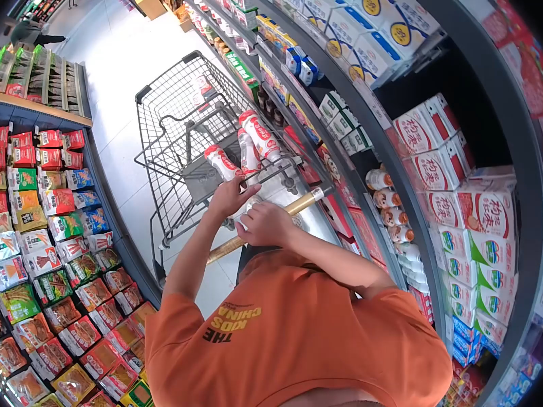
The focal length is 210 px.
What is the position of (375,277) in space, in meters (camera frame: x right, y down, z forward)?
(0.216, 0.149, 0.375)

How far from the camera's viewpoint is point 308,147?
886 mm

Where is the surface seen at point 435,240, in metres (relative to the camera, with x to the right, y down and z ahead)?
(0.327, 0.069, 0.317)

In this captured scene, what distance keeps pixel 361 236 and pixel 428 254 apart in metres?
0.55

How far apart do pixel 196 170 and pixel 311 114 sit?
1.459 ft

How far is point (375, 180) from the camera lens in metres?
0.54

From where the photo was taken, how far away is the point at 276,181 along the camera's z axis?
1.40 m

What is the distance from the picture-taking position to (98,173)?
138.0cm

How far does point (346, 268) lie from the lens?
40.2 cm

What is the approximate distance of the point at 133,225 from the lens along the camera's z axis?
1.49 meters

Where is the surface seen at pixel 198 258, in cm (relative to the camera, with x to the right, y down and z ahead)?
(-15.5, 11.7, 41.8)

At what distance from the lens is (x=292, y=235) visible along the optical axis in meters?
0.42

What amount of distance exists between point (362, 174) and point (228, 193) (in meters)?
0.39

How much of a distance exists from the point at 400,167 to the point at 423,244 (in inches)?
6.77

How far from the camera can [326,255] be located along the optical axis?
415 mm

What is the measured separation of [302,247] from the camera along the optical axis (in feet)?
1.38
